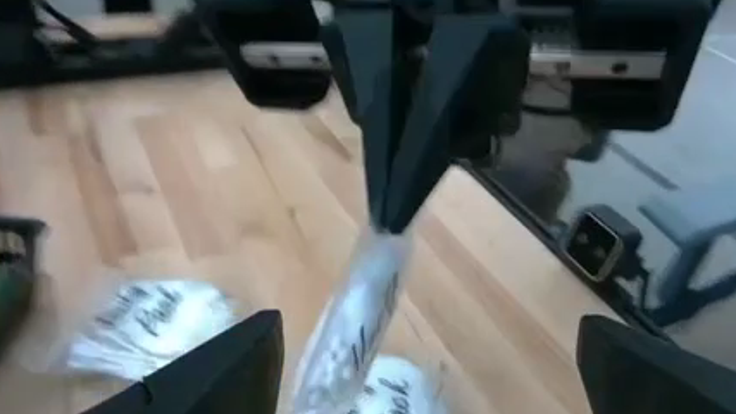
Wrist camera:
Would you say point column 557, row 142 sits under 2000 mm away from the camera? (yes/no)
Answer: yes
Would you say point column 26, row 2 sits under 870 mm away from the camera? (yes/no)
Answer: yes
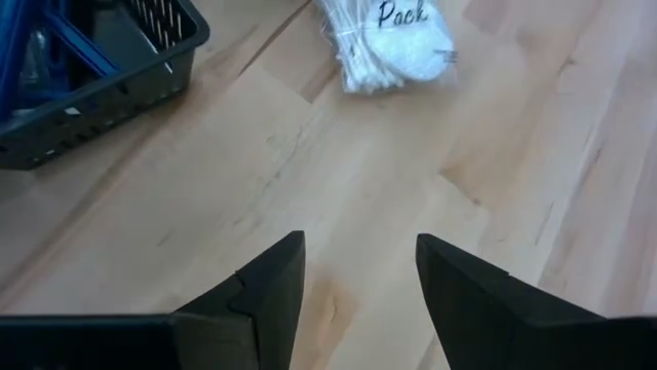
Would you say point column 213, row 98 sits under 310 mm away from the camera? (yes/no)
Answer: yes
Would you say point column 589, row 88 sits under 400 mm away from the camera? (yes/no)
Answer: yes
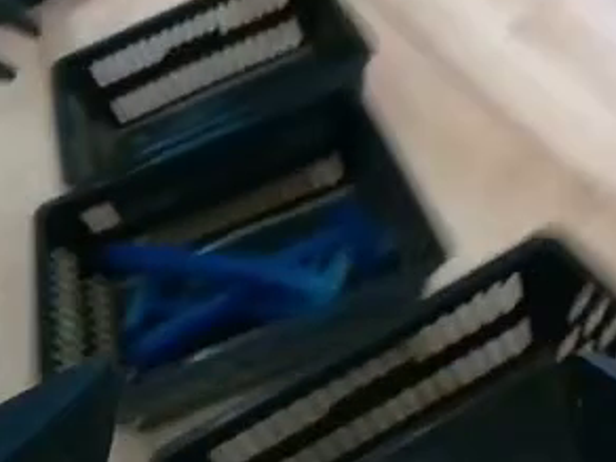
Would you say point column 66, row 155 sits under 200 mm away from the camera? (yes/no)
Answer: no
Would you say point column 437, row 70 sits under 900 mm away from the camera? (yes/no)
Answer: yes
